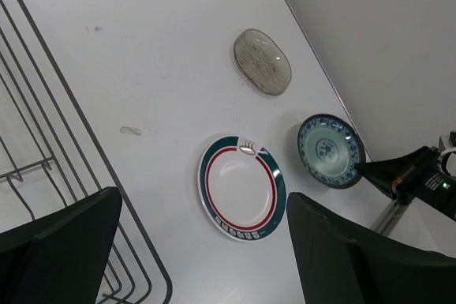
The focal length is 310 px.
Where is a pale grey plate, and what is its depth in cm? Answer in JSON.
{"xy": [262, 61], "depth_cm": 65.6}
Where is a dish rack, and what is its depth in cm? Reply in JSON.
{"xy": [57, 127], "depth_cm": 39.1}
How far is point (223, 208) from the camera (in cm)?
48.4
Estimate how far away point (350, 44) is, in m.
0.783
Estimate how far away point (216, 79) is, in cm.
56.9
